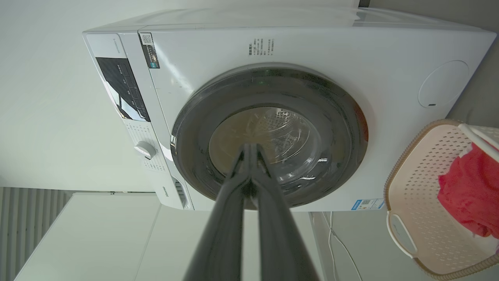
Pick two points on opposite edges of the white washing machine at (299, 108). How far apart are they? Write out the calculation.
True size ≈ 80.7 cm
Opposite edges: (115, 108), (450, 108)
Apparent size = 450 - 115 = 335 px
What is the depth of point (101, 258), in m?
1.142
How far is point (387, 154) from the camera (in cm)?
53.7
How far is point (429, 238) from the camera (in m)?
0.441
